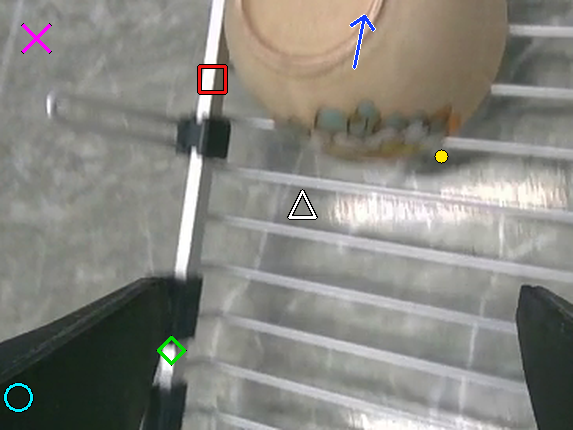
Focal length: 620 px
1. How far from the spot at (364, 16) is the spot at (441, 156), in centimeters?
~11.0 cm
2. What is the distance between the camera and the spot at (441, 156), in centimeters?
~29.3 cm
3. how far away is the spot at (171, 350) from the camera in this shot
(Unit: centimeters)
~28.1 cm
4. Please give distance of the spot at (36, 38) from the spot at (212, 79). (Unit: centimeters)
~20.5 cm
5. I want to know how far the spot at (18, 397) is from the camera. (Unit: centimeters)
~9.4 cm
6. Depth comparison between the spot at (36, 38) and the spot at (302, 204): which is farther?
the spot at (36, 38)
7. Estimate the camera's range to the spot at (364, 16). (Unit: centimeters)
~20.2 cm
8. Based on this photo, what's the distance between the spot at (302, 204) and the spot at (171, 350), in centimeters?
~10.1 cm
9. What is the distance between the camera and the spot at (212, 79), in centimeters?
~27.7 cm
